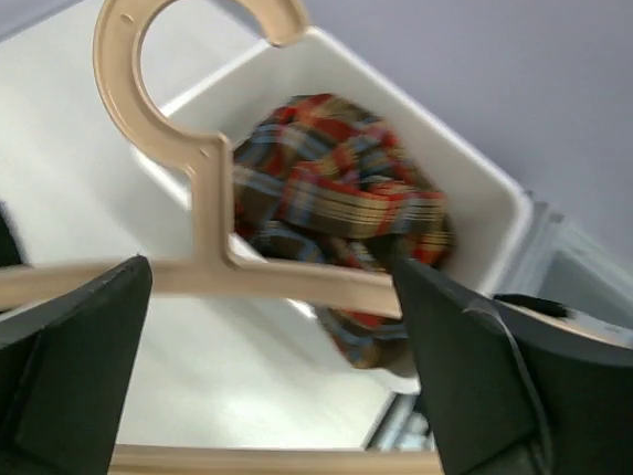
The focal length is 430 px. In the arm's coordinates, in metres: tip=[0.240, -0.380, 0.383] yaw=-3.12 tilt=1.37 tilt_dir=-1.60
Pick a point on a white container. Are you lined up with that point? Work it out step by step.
White container: pixel (489, 207)
Where the gripper would land if lowered vertically: (196, 391)
Gap right in the image ≈ 0.302 m
Gap up in the image ≈ 0.189 m
Image right, in the arm's axes = (cos(yaw), sin(yaw)) = (cos(-3.12), sin(-3.12)) = (-1.000, -0.022)
Image up, in the arm's axes = (-sin(yaw), cos(yaw)) = (0.022, -1.000)
Move = gap right × image right + gap up × image up = 0.302 × (-1.000, -0.022) + 0.189 × (0.022, -1.000) = (-0.298, -0.196) m
New position = tip + move = (0.240, -0.380) + (-0.298, -0.196) = (-0.058, -0.576) m
Length of the move = √((-0.298)² + (-0.196)²) = 0.357 m
Lined up (within 0.02 m)? 0.357 ≥ 0.02, so no
